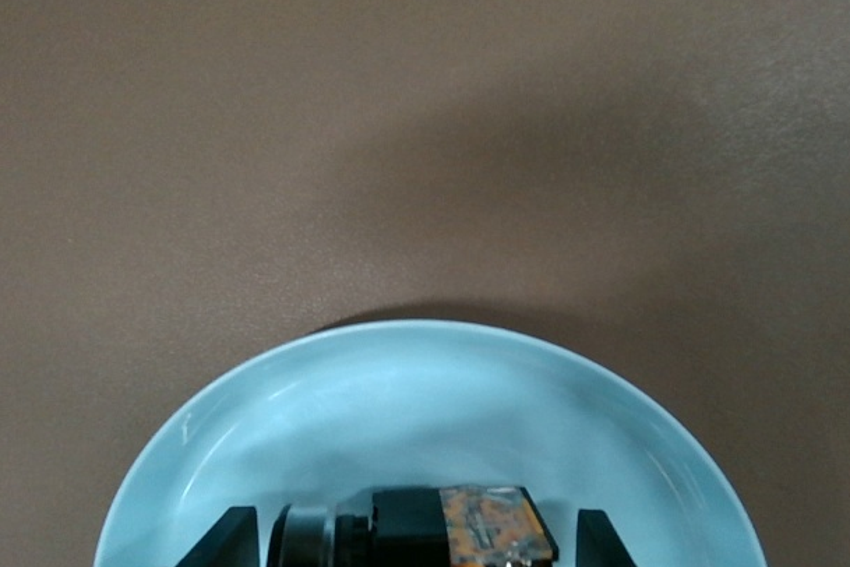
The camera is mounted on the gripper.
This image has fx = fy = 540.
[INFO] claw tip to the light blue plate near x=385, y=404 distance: 0.05 meters
